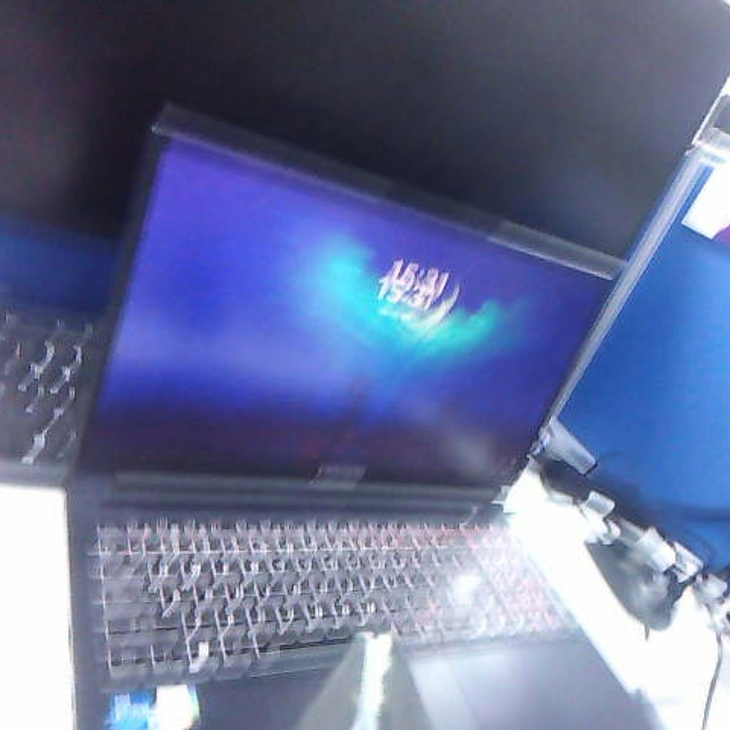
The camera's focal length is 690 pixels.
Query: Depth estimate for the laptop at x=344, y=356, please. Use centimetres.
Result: 47.2cm.
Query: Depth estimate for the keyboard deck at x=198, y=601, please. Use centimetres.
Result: 39.4cm.
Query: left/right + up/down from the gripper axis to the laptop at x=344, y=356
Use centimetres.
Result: Left: 6.2cm and down: 14.3cm.
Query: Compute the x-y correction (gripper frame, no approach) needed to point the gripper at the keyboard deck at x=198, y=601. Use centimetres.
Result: Left: 13.2cm and down: 22.8cm.
